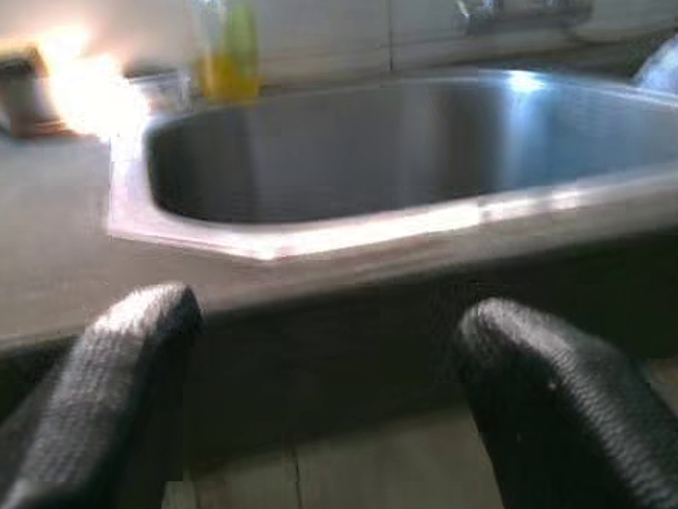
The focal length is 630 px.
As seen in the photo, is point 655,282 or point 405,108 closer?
point 655,282

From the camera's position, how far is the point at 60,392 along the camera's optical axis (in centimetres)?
6.4

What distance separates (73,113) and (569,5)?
1.907 feet

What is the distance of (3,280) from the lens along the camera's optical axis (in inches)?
11.19

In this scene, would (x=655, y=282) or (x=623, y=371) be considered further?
(x=655, y=282)

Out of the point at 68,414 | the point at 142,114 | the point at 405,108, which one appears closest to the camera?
the point at 68,414

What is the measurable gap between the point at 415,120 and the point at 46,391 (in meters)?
0.755

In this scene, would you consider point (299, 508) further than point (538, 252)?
Yes

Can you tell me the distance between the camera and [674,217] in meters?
0.311

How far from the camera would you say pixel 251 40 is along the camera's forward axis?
2.325ft

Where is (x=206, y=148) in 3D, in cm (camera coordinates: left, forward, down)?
(14.9, 69.5, -11.9)

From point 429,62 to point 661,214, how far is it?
59.9 cm

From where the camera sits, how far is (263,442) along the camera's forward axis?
0.930ft

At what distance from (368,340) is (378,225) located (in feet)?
0.221

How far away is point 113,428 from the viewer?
6.1 cm

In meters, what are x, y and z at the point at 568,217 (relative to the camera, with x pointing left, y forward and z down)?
(-0.112, 0.317, -0.018)

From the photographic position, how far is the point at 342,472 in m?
0.330

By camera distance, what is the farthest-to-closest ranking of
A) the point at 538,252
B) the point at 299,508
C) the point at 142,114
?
the point at 142,114 > the point at 299,508 > the point at 538,252

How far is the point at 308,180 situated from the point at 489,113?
0.229 m

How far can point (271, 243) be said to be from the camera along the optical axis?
305 mm

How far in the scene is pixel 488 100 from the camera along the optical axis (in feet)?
2.478

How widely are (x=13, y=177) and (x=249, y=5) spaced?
0.403 m

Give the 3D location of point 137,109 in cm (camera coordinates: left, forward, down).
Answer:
(22.4, 68.1, -16.1)
